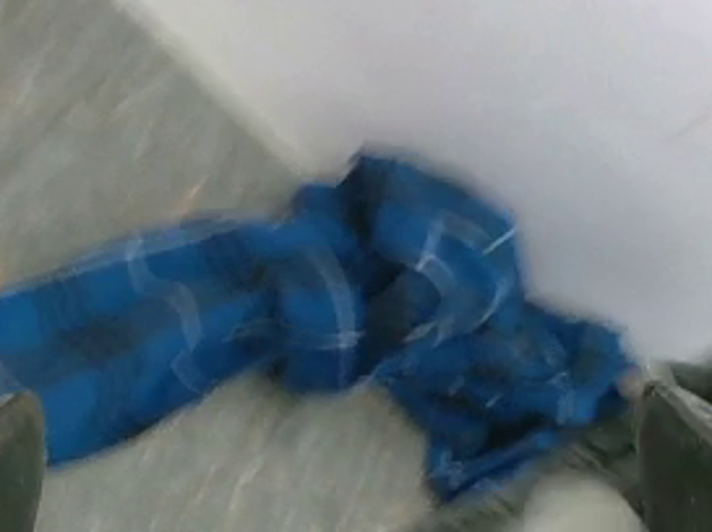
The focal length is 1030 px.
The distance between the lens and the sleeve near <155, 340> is 610 mm.
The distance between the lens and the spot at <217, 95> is 823 mm.
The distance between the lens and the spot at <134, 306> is 627 mm.
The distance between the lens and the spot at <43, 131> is 707 mm.
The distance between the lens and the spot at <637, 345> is 833 mm.
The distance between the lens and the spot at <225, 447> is 655 mm.
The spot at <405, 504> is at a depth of 711 mm.
